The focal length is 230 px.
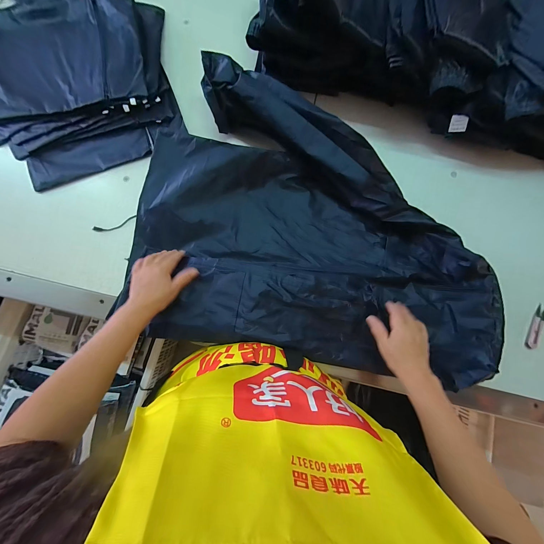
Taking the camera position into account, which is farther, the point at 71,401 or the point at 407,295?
the point at 407,295

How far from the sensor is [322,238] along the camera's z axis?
1.637 ft

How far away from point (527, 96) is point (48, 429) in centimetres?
90.6

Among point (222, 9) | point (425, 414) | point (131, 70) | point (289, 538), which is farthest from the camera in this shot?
point (222, 9)

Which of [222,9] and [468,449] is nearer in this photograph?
[468,449]

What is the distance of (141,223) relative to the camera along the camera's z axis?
0.472 metres

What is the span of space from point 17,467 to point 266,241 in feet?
1.396

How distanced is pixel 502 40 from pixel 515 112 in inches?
5.15

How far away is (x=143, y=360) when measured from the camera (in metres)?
0.875

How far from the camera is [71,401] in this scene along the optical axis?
0.291 metres

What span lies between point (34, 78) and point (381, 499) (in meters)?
0.925

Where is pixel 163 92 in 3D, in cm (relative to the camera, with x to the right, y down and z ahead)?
(-25.0, -41.2, 53.1)

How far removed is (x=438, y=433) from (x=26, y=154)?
920 millimetres

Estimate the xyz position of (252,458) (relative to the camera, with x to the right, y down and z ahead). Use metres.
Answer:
(-0.015, 0.145, 0.180)

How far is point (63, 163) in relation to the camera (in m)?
0.500

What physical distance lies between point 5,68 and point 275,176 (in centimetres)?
64.6

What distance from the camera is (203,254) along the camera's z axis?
477 mm

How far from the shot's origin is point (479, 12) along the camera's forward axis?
1.346 ft

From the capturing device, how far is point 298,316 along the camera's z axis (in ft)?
1.417

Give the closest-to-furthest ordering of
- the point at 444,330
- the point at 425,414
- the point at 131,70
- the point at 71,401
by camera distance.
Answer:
1. the point at 71,401
2. the point at 425,414
3. the point at 444,330
4. the point at 131,70

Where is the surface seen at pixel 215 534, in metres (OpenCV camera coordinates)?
(-0.033, 0.154, 0.136)

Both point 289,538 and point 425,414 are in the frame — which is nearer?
point 289,538

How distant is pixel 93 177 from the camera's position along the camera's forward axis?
0.498 metres
